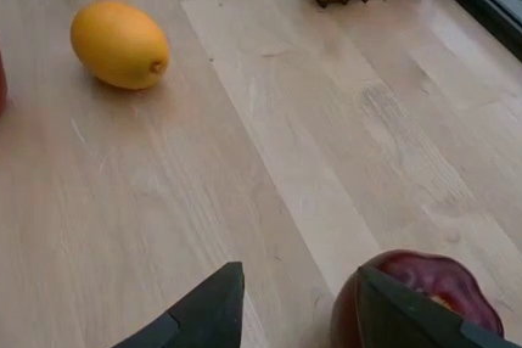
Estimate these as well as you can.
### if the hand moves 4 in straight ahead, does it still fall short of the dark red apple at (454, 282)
No.

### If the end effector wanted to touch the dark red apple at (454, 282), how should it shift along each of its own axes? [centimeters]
It's 7.0 cm right, 3.2 cm down and 5.1 cm forward in the gripper's frame.

